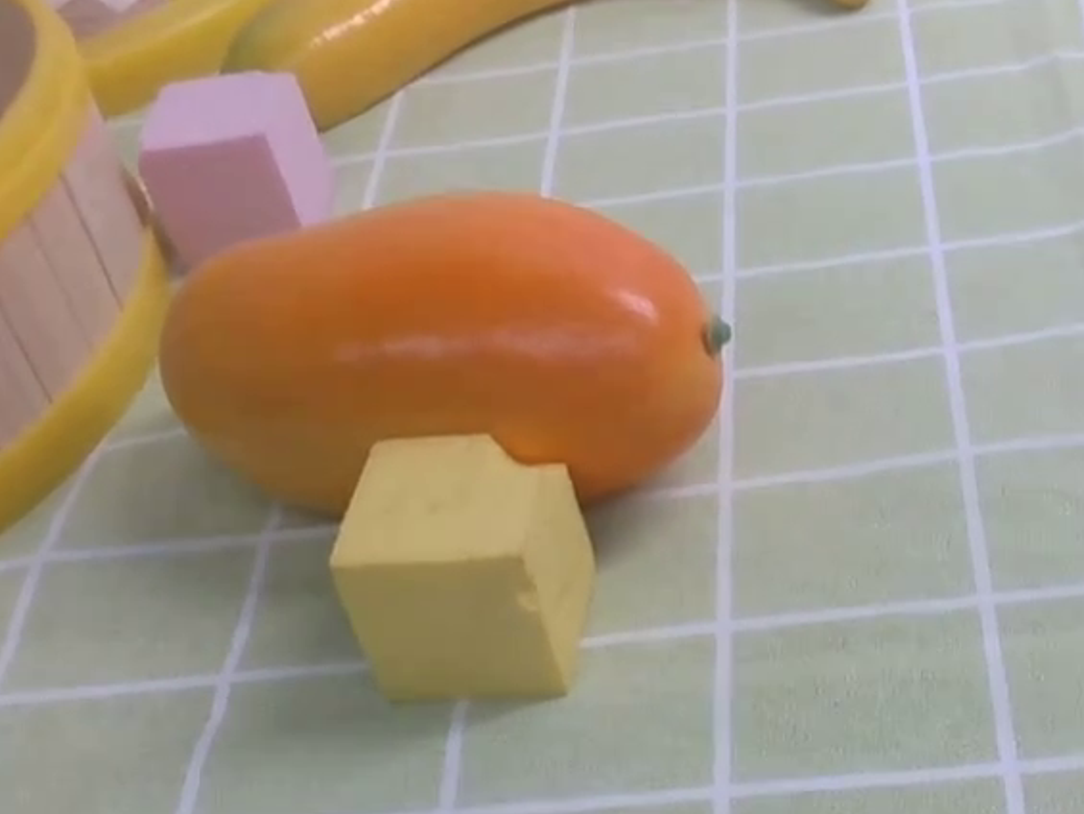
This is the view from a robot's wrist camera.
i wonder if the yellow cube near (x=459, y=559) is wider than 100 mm no
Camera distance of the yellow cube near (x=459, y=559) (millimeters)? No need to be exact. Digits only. 307
